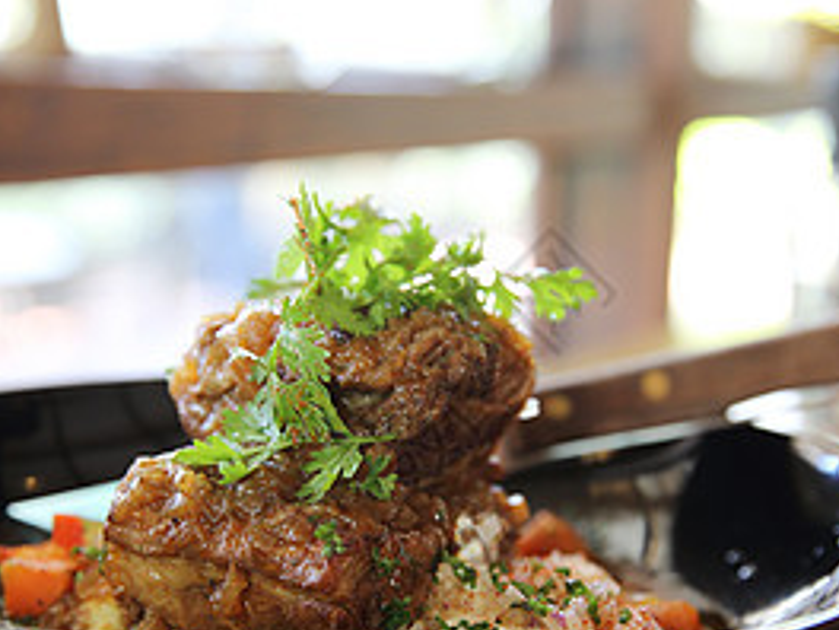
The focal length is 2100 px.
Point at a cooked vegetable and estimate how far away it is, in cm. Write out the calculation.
Location: (42, 567)
Edges: (7, 612), (84, 523)
Apparent size = √((84 − 7)² + (612 − 523)²) = 118 px
True size ≈ 2.6 cm
Depth = focal length × true size / apparent size = 2100 × 2.6 / 118 = 46.3 cm
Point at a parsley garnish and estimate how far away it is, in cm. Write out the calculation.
Location: (357, 303)
Edges: (195, 466), (478, 240)
Apparent size = √((478 − 195)² + (466 − 240)²) = 362 px
True size ≈ 7.6 cm
Depth = focal length × true size / apparent size = 2100 × 7.6 / 362 = 44.1 cm
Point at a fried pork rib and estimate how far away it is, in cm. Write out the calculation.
Location: (338, 536)
Edges: (144, 609), (529, 351)
Apparent size = √((529 − 144)² + (609 − 351)²) = 463 px
True size ≈ 9.4 cm
Depth = focal length × true size / apparent size = 2100 × 9.4 / 463 = 42.6 cm
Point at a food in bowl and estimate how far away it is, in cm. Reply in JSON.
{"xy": [347, 478], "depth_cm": 43.2}
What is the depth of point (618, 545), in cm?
52.0
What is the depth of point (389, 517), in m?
0.434
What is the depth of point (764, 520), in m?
0.495
